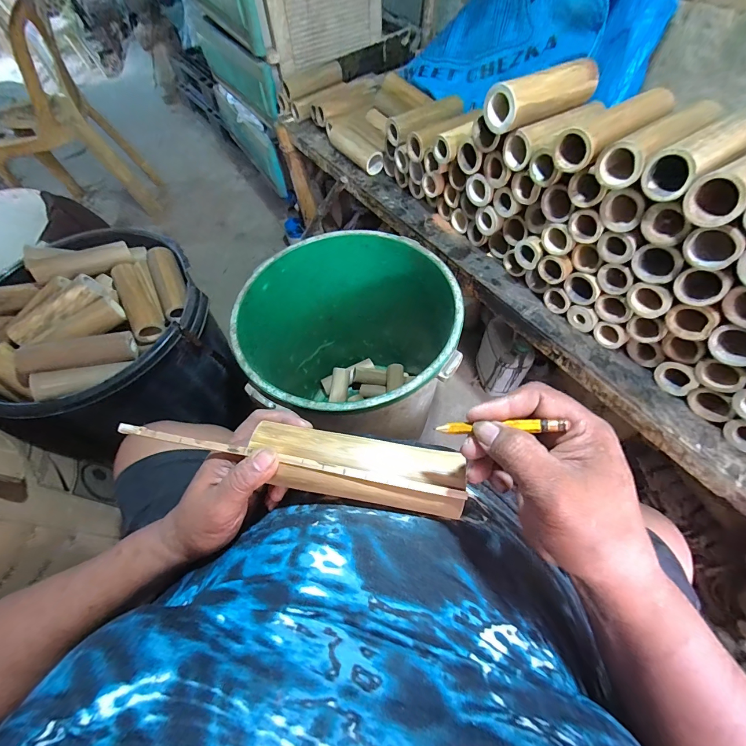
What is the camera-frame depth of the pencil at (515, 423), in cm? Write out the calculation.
Edge pixels: (436, 427), (568, 427)
Actual span across the view ≈ 8.5 cm
Apparent span = 568 - 436 = 132 px
Focal length ≈ 350 px
Distance from the camera = focal length * actual span / apparent span = 350 * 8.5 / 132 = 22.5 cm
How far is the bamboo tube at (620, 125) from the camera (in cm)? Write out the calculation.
Edge pixels: (554, 162), (672, 92)
Actual span across the view ≈ 18.7 cm
Apparent span = sqrt((672 - 554)^2 + (162 - 92)^2) = 137 px
Distance from the camera = focal length * actual span / apparent span = 350 * 18.7 / 137 = 47.8 cm
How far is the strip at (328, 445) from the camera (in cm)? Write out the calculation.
Edge pixels: (118, 428), (464, 487)
Actual span across the view ≈ 28.1 cm
Apparent span = sqrt((464 - 118)^2 + (487 - 428)^2) = 351 px
Distance from the camera = focal length * actual span / apparent span = 350 * 28.1 / 351 = 28.0 cm
